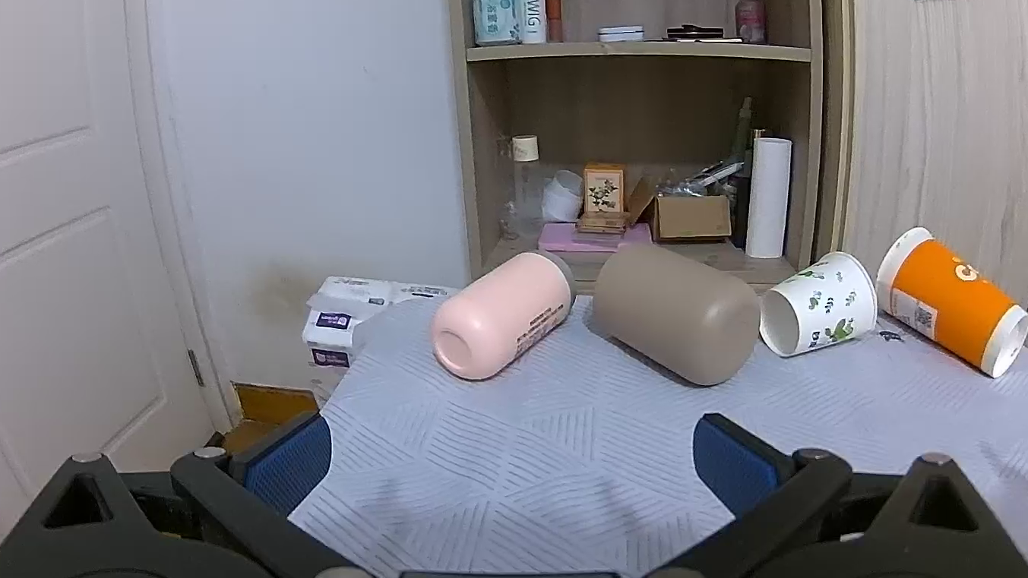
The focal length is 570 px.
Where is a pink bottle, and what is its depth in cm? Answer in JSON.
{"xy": [505, 312], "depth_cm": 37.8}
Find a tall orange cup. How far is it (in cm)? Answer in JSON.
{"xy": [927, 288], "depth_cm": 36.5}
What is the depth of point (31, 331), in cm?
82.1
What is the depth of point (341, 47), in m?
1.08
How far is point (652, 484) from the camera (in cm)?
28.1
